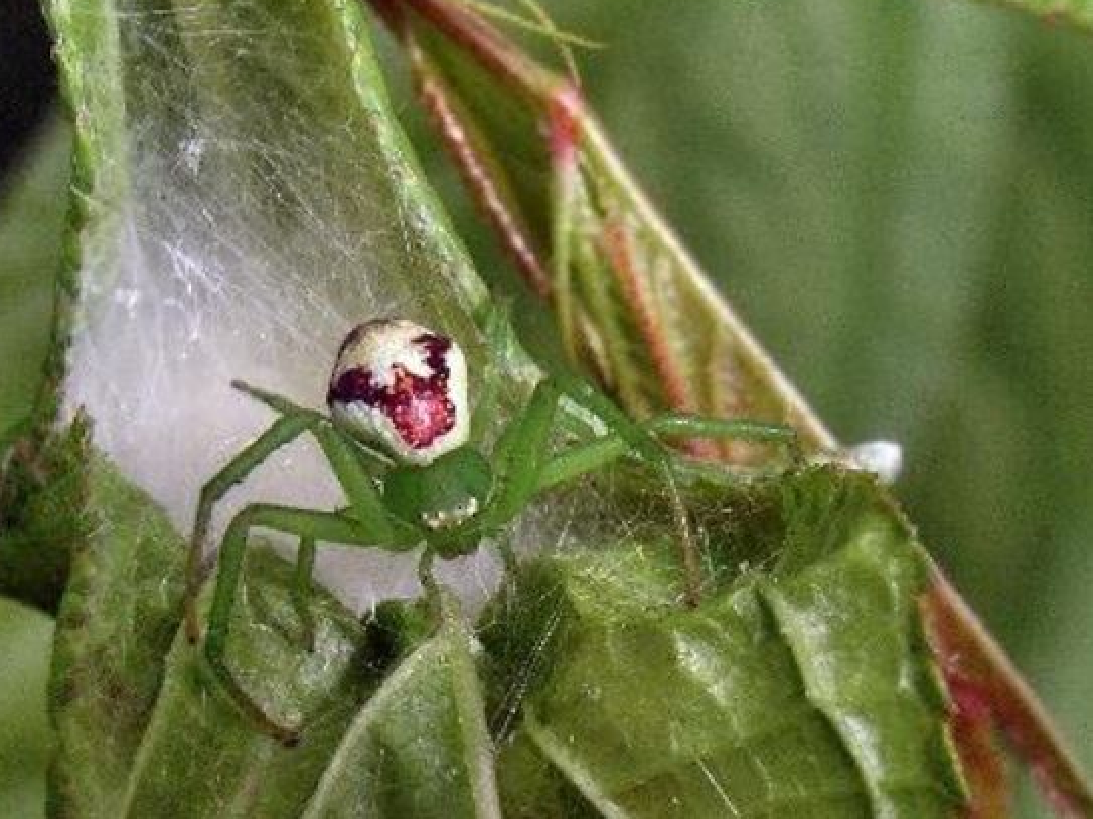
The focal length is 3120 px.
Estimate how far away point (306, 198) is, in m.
0.088
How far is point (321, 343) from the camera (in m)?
0.094
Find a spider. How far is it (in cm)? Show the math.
Position in the image: (415, 465)
Edge pixels: (192, 544), (790, 429)
Size in pixels = √((790 - 192)² + (544 - 429)²) = 609 px
Actual size ≈ 1.8 cm
Depth = focal length × actual size / size in pixels = 3120 × 1.8 / 609 = 9.2 cm
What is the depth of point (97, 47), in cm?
8.2
